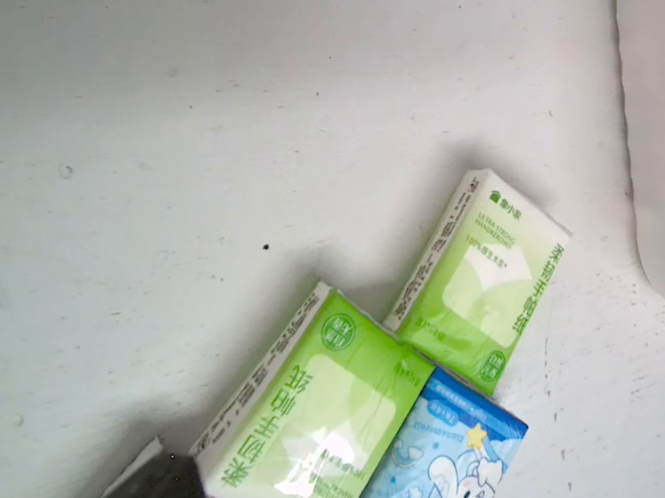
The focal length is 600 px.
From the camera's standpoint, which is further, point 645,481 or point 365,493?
point 645,481

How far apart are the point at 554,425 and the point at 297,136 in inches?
7.12

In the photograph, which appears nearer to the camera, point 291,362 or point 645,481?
point 291,362

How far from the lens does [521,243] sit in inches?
9.69

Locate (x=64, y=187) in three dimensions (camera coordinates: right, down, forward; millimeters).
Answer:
(-87, -22, 234)

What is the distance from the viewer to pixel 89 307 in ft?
0.79

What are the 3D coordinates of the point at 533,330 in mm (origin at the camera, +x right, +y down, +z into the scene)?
(98, 37, 286)

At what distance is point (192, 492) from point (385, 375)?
137 millimetres

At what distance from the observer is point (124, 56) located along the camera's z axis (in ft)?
0.76

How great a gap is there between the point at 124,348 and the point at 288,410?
0.06m

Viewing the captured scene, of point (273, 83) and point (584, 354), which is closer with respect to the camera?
point (273, 83)

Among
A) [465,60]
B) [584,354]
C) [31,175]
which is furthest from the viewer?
[584,354]

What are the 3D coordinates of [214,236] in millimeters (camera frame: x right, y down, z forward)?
(-41, -6, 248)

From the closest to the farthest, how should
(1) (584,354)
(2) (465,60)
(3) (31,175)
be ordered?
(3) (31,175)
(2) (465,60)
(1) (584,354)

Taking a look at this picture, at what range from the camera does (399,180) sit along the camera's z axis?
0.856 ft

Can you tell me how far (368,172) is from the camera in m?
0.26

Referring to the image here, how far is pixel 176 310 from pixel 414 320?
0.09 metres

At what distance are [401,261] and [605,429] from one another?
0.14m

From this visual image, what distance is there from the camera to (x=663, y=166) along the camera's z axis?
254mm

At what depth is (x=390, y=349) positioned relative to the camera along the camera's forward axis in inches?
9.46

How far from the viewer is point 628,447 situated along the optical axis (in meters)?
0.31

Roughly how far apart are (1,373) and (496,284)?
17.2 cm

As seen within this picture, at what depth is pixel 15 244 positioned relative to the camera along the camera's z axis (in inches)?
9.20
